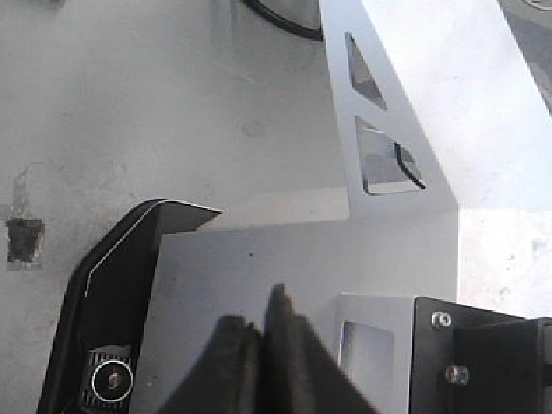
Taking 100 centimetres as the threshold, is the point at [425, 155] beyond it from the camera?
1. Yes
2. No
2
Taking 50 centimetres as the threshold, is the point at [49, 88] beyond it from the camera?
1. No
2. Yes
2
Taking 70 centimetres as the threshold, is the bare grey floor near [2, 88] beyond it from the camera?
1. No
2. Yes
2
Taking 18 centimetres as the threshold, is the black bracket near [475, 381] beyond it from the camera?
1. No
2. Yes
2
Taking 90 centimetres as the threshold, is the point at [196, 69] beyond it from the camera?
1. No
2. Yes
2
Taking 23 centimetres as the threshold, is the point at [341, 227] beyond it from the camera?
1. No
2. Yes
2
